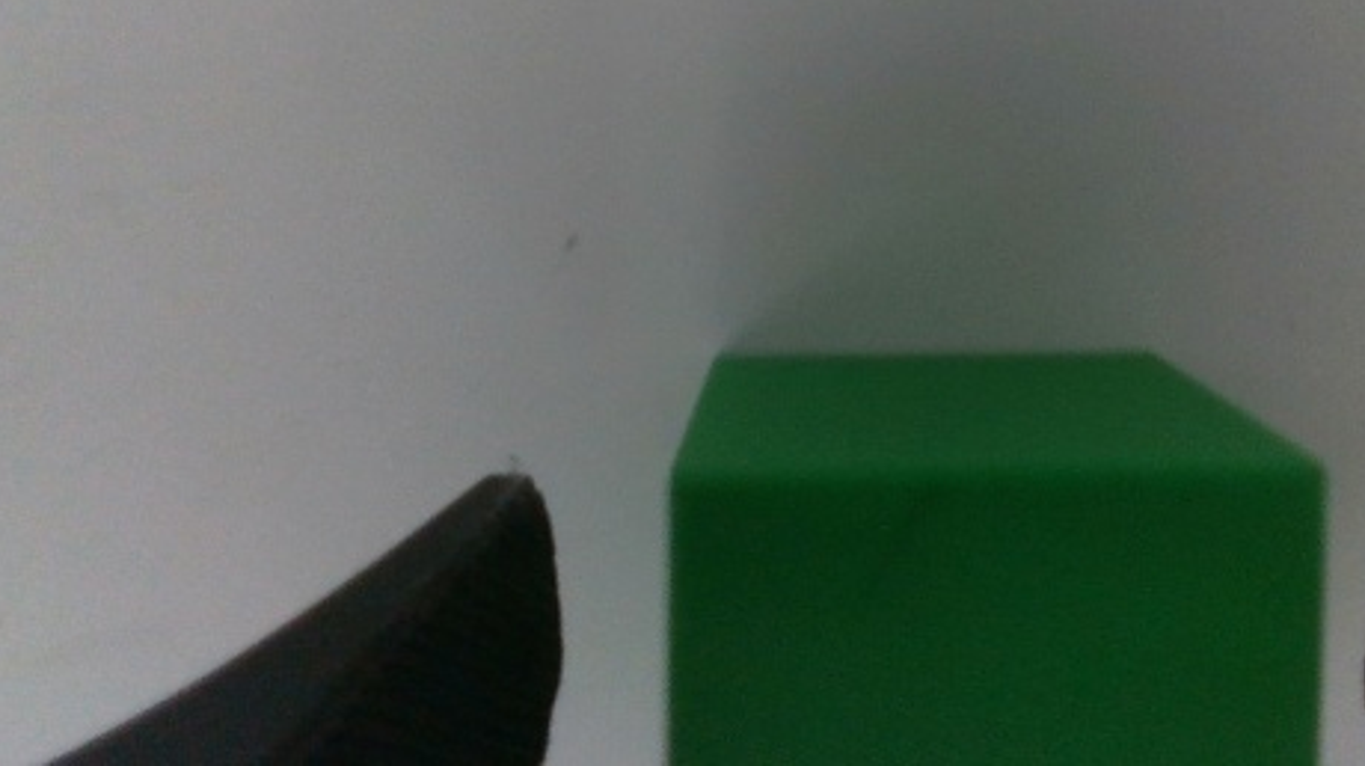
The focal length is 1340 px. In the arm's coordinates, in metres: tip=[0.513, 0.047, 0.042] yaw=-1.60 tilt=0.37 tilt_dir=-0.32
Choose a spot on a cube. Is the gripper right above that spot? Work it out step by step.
Cube: pixel (998, 559)
Spot straight below the gripper: (953, 600)
Offset right in the image ≈ 0.004 m
Offset up in the image ≈ 0.004 m
Image right, in the arm's axes = (cos(yaw), sin(yaw)) = (cos(-1.60), sin(-1.60)) = (-0.029, -1.000)
Image up, in the arm's axes = (-sin(yaw), cos(yaw)) = (1.000, -0.029)
Move = offset right · image right + offset up · image up = 0.004 · (-0.029, -1.000) + 0.004 · (1.000, -0.029) = (0.004, -0.004) m
New position = tip + move = (0.513, 0.047) + (0.004, -0.004) = (0.517, 0.043) m
Length of the move = √(0.004² + (-0.004)²) = 0.006 m
Lined up (within 0.02 m)? 0.006 < 0.02, so yes
